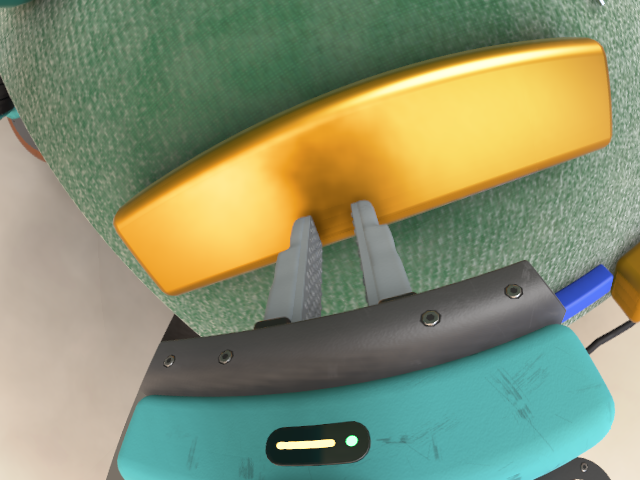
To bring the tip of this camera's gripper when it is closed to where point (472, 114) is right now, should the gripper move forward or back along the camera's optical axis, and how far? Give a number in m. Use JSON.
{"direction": "back", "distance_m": 0.036}

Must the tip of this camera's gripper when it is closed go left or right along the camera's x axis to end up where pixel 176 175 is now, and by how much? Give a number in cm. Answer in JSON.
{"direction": "left", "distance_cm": 8.9}

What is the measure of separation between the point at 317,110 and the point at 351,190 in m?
0.044

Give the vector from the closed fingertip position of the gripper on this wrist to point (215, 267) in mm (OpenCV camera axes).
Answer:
(-75, 26, 17)

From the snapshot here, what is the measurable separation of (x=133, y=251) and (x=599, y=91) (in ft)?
1.074

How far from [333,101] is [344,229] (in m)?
0.068

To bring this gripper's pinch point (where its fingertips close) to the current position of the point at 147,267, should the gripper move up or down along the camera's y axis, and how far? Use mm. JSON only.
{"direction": "down", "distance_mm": 27}

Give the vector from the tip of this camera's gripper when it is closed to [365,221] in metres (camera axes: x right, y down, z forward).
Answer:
(0.012, 0.000, -0.028)

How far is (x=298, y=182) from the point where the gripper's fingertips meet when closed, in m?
0.031

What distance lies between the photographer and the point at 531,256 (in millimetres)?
223

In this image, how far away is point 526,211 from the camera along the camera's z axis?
0.648 ft

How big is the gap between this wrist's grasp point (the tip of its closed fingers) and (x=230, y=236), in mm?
61

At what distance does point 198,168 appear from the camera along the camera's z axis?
138 millimetres

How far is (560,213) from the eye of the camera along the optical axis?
0.196 metres

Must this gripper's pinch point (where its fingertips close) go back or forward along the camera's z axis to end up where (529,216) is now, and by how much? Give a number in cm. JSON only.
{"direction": "forward", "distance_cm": 4.8}

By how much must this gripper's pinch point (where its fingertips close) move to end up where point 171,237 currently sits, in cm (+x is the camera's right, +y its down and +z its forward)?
(-10.0, 0.7, 0.6)

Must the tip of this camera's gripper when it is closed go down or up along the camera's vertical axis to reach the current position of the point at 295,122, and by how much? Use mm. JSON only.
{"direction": "up", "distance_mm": 47}

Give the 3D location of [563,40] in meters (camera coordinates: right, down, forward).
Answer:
(0.143, -0.117, 0.091)

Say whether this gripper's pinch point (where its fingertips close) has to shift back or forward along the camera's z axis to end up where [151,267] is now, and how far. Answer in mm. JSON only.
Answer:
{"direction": "forward", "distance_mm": 20}

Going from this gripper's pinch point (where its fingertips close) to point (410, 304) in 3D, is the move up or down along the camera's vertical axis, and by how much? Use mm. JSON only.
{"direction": "down", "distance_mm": 23}
